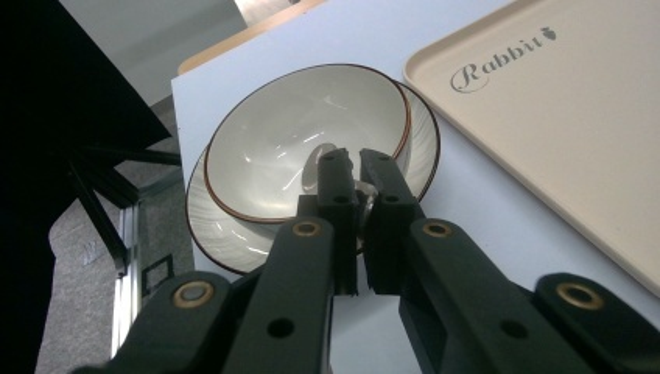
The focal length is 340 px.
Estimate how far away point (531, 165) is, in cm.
21.1
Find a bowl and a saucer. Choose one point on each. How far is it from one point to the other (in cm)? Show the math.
Bowl: pixel (338, 105), depth ≈ 22.1 cm
Saucer: pixel (232, 239), depth ≈ 21.4 cm
Offset across the image ≈ 11.0 cm
Depth offset = 22.1 - 21.4 = 0.7 cm
Total distance = √(offset across the image² + depth offset²) = √(11.0² + 0.7²) = 11.0 cm
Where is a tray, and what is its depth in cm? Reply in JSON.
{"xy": [539, 78], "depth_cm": 25.4}
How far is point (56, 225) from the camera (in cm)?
152.0
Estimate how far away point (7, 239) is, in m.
1.014
